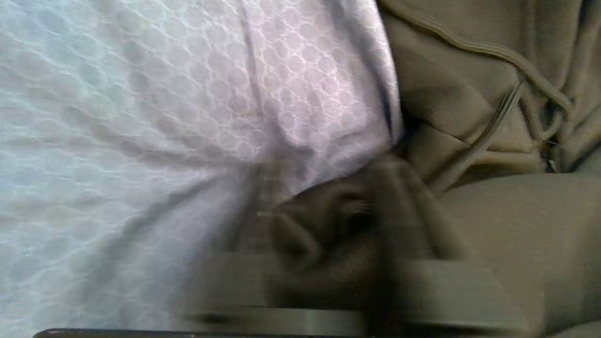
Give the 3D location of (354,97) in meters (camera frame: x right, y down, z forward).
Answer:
(0.025, -0.030, 0.132)

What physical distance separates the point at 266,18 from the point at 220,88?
0.104 ft

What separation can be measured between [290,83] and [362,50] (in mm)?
36

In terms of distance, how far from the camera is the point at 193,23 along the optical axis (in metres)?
0.106

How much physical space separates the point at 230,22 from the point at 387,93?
0.223 ft

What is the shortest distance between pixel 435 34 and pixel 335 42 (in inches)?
1.61

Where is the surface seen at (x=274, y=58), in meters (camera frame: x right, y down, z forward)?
(-0.009, -0.042, 0.119)

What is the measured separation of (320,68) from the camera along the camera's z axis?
0.418 ft

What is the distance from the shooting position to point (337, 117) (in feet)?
0.423

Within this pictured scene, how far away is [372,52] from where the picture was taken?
13.0 centimetres

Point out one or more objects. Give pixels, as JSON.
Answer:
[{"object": "garment", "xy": [493, 118]}, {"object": "sheet", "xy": [141, 118]}]

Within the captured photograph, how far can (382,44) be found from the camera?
0.129m

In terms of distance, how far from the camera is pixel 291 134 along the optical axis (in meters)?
0.121

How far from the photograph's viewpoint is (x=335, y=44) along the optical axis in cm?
12.9

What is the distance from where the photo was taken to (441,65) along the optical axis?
11.7 centimetres
